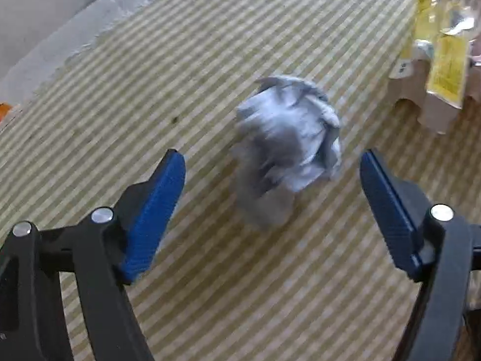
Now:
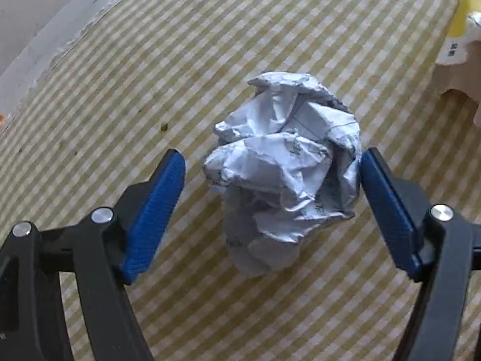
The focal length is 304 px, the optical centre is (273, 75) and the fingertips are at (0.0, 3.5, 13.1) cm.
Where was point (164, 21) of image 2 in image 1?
[173, 35]
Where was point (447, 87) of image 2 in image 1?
[399, 97]
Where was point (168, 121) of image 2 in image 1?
[178, 114]
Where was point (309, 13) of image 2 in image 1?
[292, 37]
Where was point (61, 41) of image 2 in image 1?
[76, 44]
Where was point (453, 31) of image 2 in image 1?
[403, 54]
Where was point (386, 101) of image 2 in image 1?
[350, 106]
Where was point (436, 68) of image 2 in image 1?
[390, 82]
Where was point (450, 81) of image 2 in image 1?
[401, 92]
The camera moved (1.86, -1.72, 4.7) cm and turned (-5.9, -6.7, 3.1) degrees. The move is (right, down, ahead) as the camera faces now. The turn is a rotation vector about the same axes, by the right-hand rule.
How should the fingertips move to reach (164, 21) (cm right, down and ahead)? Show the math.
Same point in image 1: (173, 35)
Lens distortion: small
Without the rotation = (173, 35) rotated by (5.9, 6.7, -3.1) degrees = (207, 9)
Disparity in x = 207 - 164 = 43 px
Pixels from centre = 207 - 273 = -66 px
Depth = (focal length * move right - pixels from centre * move ahead) / disparity = (304 * 1.86 - (-66) * 4.7) / 43 = (565.44 - (-310.2)) / 43 = 875.64 / 43 = 20.4 cm
Right of the camera ≈ -7.8 cm
Down from the camera ≈ -3.8 cm
Offset = (right, down, depth) - fingertips = (-7.8, -3.8, 20.4) - (0.0, 3.5, 13.1) = (-7.8, -7.3, 7.3) cm
Would closing now pinch that exact spot? no
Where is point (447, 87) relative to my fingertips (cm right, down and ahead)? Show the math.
Same point in image 1: (399, 97)
Lens distortion: significant, but it mostly cancels in the depth
Without the rotation = (399, 97) rotated by (5.9, 6.7, -3.1) degrees = (443, 58)
Disparity in y = 58 - 87 = -29 px
Pixels from centre = 58 - 75 = -17 px
Depth = (focal length * move down - pixels from centre * move ahead) / disparity = (304 * (-1.72) - (-17) * 4.7) / (-29) = (-522.88 - (-79.9)) / (-29) = -442.98 / (-29) = 15.3 cm
Right of the camera ≈ 9.9 cm
Down from the camera ≈ 0.7 cm
Offset = (right, down, depth) - fingertips = (9.9, 0.7, 15.3) - (0.0, 3.5, 13.1) = (9.9, -2.8, 2.2) cm
Would closing now pinch that exact spot? no
